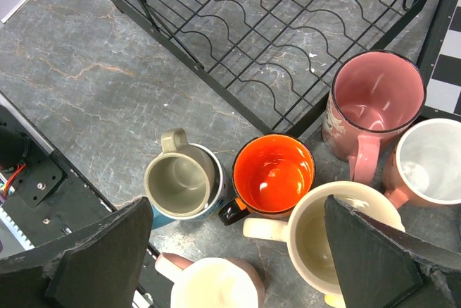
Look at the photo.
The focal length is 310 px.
For horizontal centring in the photo, must the beige cup at pixel (x=300, y=232) travel left or right?
Answer: left
Looking through the camera, how would the orange round-bodied ceramic mug at pixel (x=274, y=162) have to move, left/right, up/down and forward/back, to end up at the beige cup at pixel (x=300, y=232)? Measure in millimeters. A rough figure will do. Use signs: + is right and up and forward.
Answer: (8, -64, -136)
